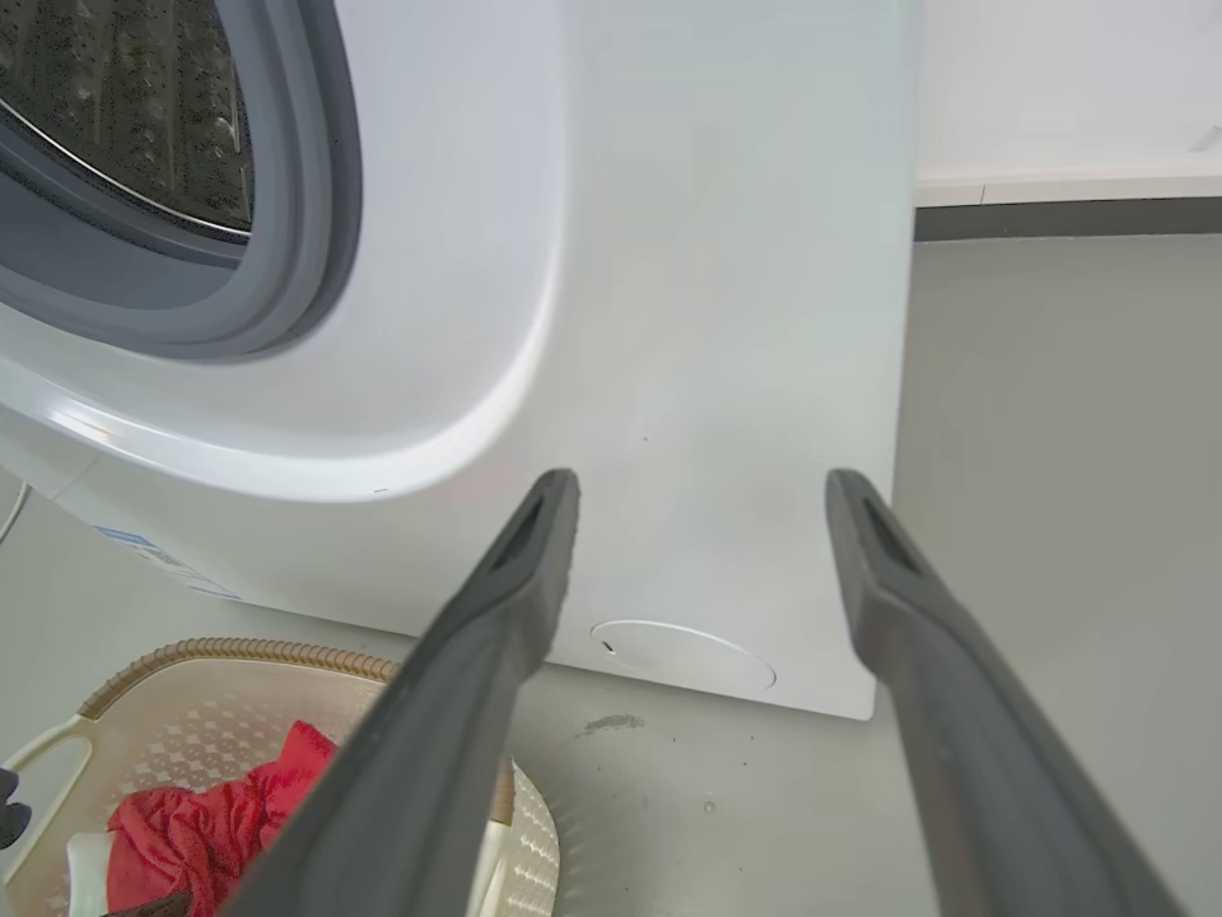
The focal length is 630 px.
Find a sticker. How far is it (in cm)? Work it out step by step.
Location: (164, 562)
Edge pixels: (111, 529), (221, 597)
Apparent size = sqrt((221 - 111)**2 + (597 - 529)**2) = 129 px
Physical size ~ 10.9 cm
Distance = focal length * physical size / apparent size = 630 * 10.9 / 129 = 53.2 cm
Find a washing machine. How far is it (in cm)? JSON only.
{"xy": [340, 259], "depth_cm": 21.6}
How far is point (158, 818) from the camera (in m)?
0.361
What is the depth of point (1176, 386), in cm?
55.6
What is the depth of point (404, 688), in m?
0.069
